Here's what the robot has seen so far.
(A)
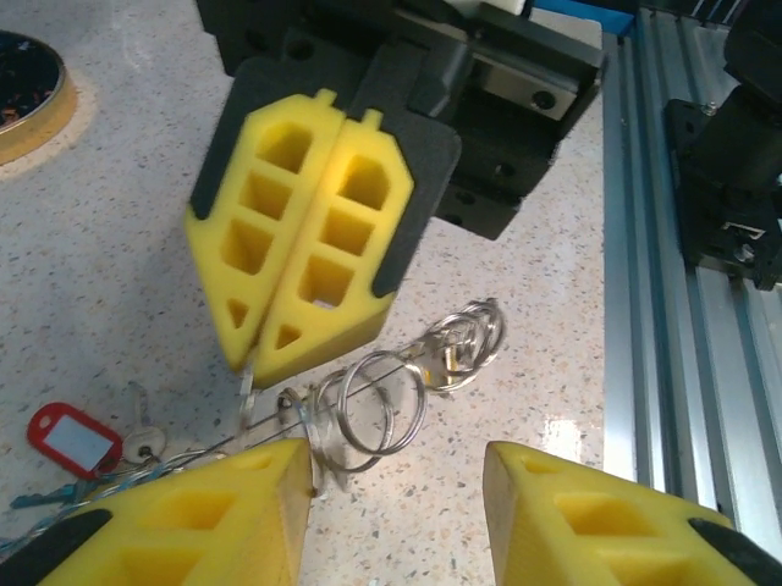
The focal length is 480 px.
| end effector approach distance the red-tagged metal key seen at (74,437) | 91 millimetres. |
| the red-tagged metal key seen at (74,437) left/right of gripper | Left. |
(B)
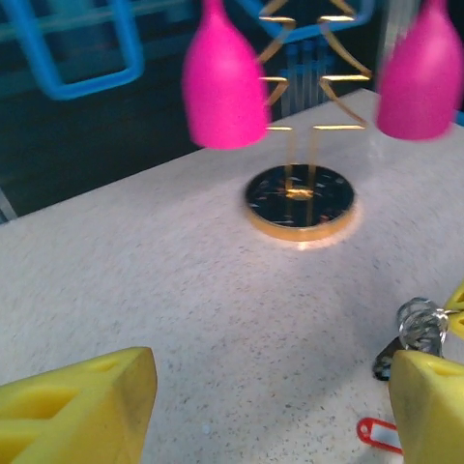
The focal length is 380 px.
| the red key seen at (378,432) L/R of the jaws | Right. |
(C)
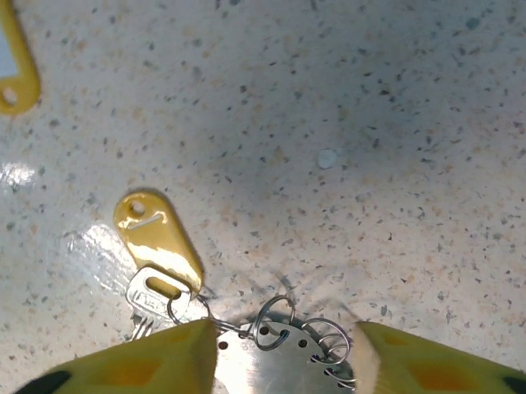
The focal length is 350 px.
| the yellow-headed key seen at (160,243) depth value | 135 millimetres. |
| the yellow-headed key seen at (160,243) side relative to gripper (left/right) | Left. |
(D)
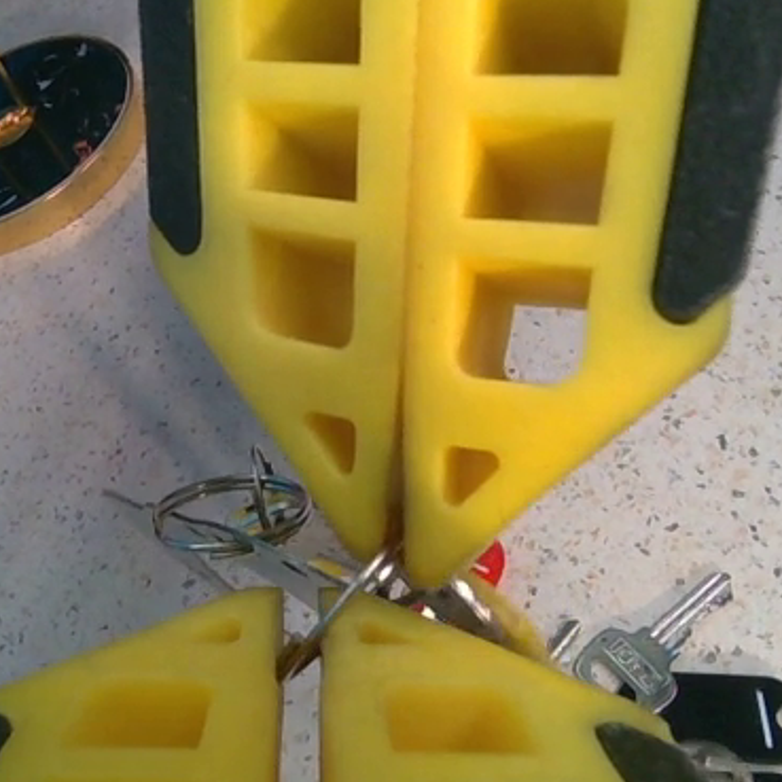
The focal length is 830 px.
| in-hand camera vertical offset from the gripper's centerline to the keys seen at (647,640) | Down: 113 millimetres. |
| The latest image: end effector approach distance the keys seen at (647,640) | 104 millimetres. |
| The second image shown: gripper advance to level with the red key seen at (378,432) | 133 millimetres. |
